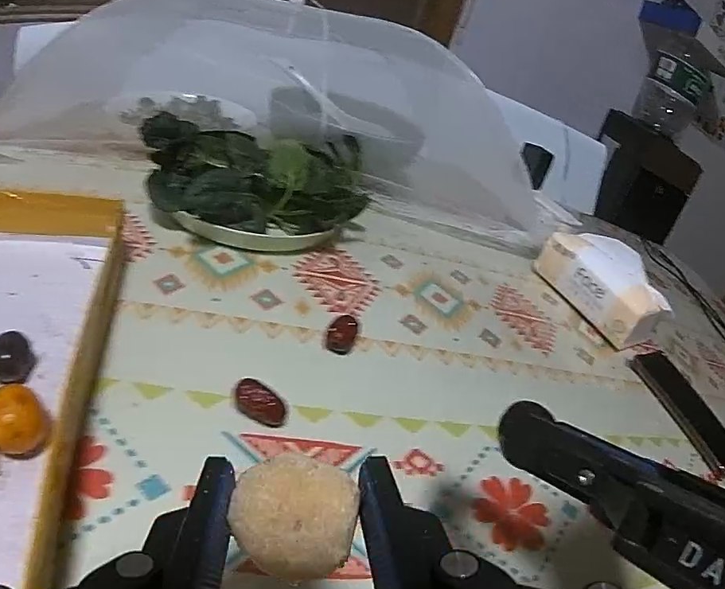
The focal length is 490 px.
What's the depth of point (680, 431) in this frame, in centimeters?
38.7 cm.
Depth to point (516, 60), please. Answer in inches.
56.7 in.
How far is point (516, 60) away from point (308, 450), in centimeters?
156.9 cm.
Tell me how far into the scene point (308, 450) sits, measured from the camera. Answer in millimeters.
251 mm.
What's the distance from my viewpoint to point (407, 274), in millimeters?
438 mm.
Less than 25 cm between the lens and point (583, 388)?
Nope.
